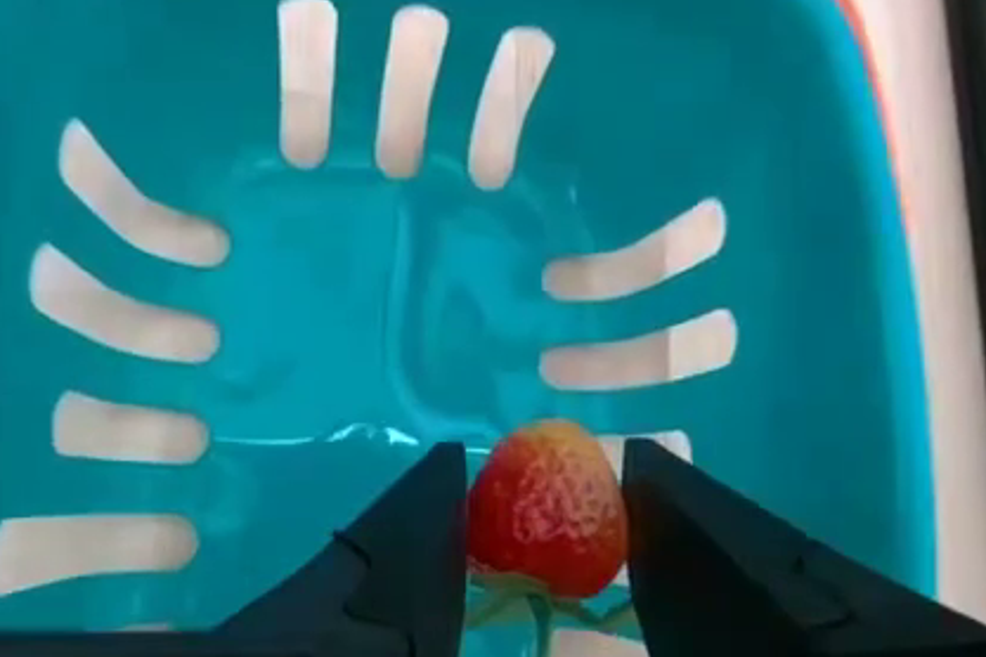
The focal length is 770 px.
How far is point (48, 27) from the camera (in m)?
0.132
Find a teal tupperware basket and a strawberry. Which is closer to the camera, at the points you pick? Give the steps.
Teal tupperware basket: pixel (374, 298), depth ≈ 21.2 cm
Strawberry: pixel (547, 518), depth ≈ 9.4 cm
Comparison: 9.4 < 21.2
Closer: strawberry
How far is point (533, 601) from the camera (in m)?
0.100
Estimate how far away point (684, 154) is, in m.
0.183
